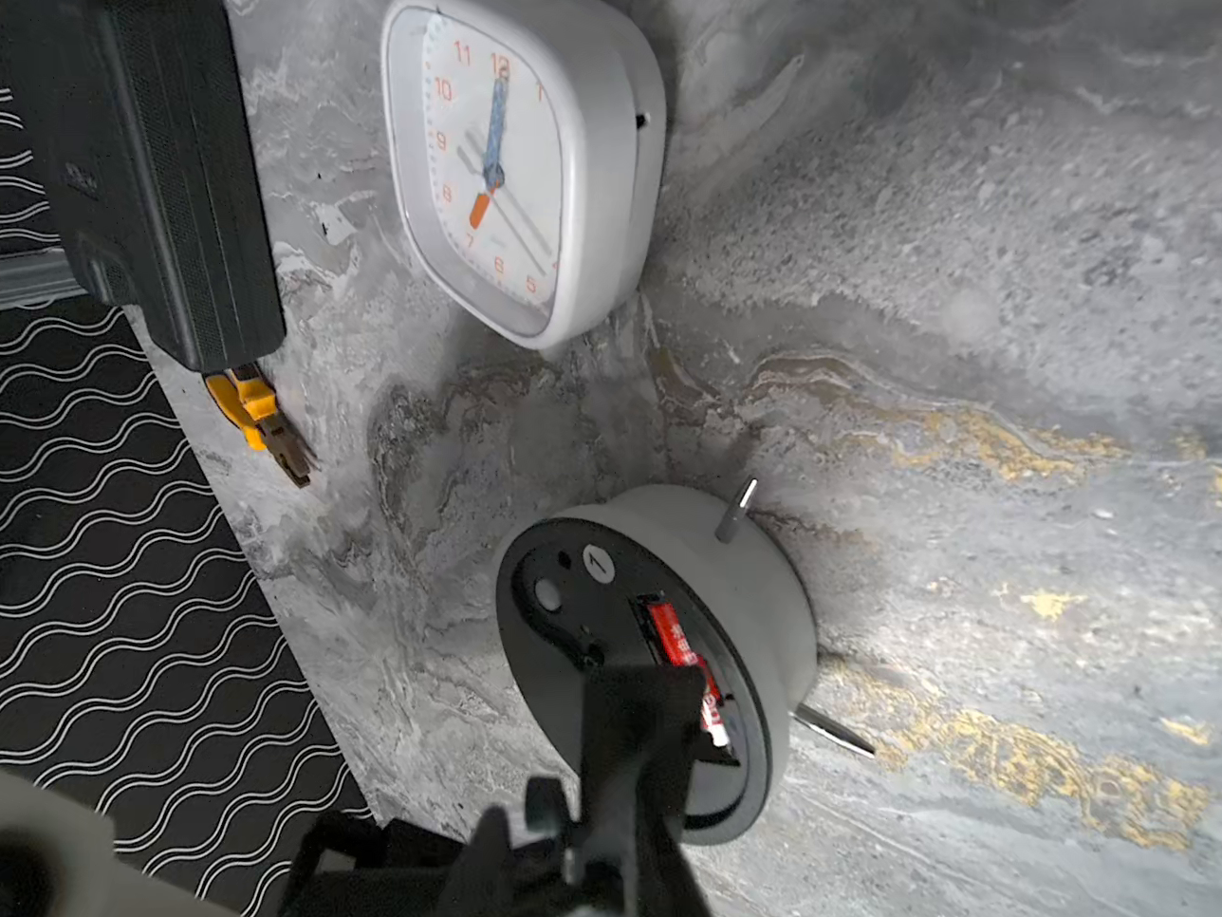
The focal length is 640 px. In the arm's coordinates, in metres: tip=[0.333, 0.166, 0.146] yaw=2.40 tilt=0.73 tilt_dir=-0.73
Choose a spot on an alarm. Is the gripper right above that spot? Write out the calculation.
Alarm: at (774, 616)
Spot straight below the gripper: (897, 500)
Gap right in the picture ≈ -0.020 m
Gap up in the picture ≈ -0.036 m
Picture right, in the arm's axes = (cos(yaw), sin(yaw)) = (cos(2.40), sin(2.40)) = (-0.737, 0.675)
Picture up, in the arm's axes = (-sin(yaw), cos(yaw)) = (-0.675, -0.737)
Move = gap right * picture right + gap up * picture up = -0.020 * (-0.737, 0.675) + (-0.036) * (-0.675, -0.737) = (0.039, 0.013) m
Goal = tip + move = (0.333, 0.166) + (0.039, 0.013) = (0.372, 0.179) m
Length of the move = sqrt(0.039^2 + 0.013^2) = 0.041 m
Lined up (within 0.02 m)? 0.041 >= 0.02, so no
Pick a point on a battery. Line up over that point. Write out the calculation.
Battery: at (672, 632)
Spot straight below the gripper: (897, 500)
Gap right in the picture ≈ -0.042 m
Gap up in the picture ≈ -0.040 m
Picture right, in the arm's axes = (cos(yaw), sin(yaw)) = (cos(2.40), sin(2.40)) = (-0.737, 0.675)
Picture up, in the arm's axes = (-sin(yaw), cos(yaw)) = (-0.675, -0.737)
Move = gap right * picture right + gap up * picture up = -0.042 * (-0.737, 0.675) + (-0.040) * (-0.675, -0.737) = (0.058, 0.001) m
Goal = tip + move = (0.333, 0.166) + (0.058, 0.001) = (0.391, 0.167) m
Length of the move = sqrt(0.058^2 + 0.001^2) = 0.058 m
Already lined up (within 0.02 m)? 0.058 >= 0.02, so no
